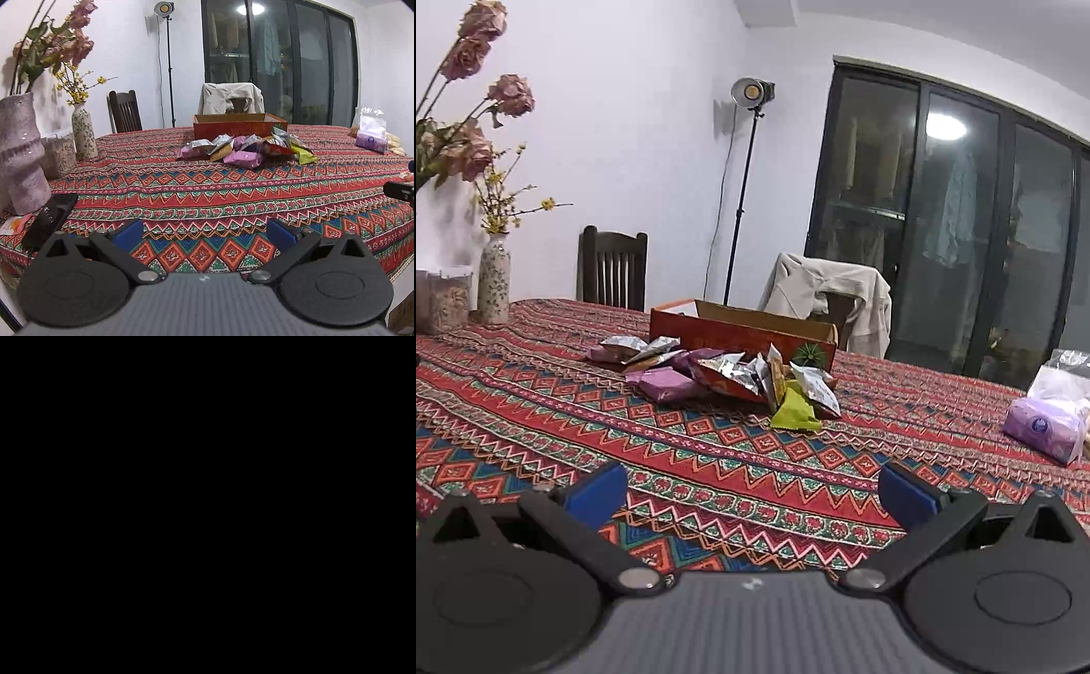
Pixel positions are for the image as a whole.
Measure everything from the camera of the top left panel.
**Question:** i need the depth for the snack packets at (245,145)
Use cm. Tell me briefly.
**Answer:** The camera is separated from the snack packets at (245,145) by 52.2 cm.

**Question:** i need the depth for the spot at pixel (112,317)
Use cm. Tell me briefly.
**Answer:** The camera is separated from the spot at pixel (112,317) by 3.7 cm.

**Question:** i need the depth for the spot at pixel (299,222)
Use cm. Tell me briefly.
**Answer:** The camera is separated from the spot at pixel (299,222) by 25.1 cm.

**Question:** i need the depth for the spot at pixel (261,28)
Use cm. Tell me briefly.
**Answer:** The camera is separated from the spot at pixel (261,28) by 183.1 cm.

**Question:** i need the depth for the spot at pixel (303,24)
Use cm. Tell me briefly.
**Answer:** The camera is separated from the spot at pixel (303,24) by 174.6 cm.

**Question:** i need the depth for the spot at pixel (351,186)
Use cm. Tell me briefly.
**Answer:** The camera is separated from the spot at pixel (351,186) by 32.8 cm.

